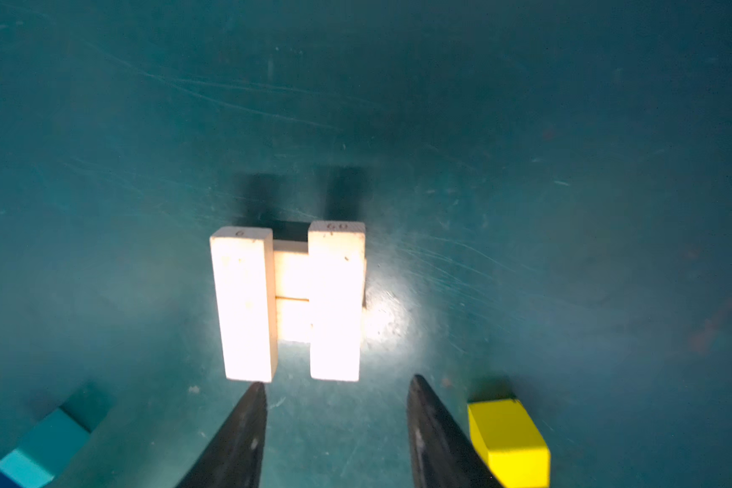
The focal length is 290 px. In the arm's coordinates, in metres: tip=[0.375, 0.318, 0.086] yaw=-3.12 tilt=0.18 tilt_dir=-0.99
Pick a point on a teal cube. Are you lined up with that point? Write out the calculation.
Teal cube: pixel (44, 452)
Spot straight below the gripper: (334, 318)
Offset right in the picture ≈ -0.194 m
Offset up in the picture ≈ -0.114 m
Picture right, in the arm's axes = (cos(yaw), sin(yaw)) = (cos(-3.12), sin(-3.12)) = (-1.000, -0.022)
Picture up, in the arm's axes = (-sin(yaw), cos(yaw)) = (0.022, -1.000)
Move = offset right × picture right + offset up × picture up = -0.194 × (-1.000, -0.022) + (-0.114) × (0.022, -1.000) = (0.191, 0.118) m
Target = tip + move = (0.375, 0.318) + (0.191, 0.118) = (0.566, 0.436) m
Distance to move = √(0.191² + 0.118²) = 0.225 m
Lined up (within 0.02 m)? 0.225 ≥ 0.02, so no
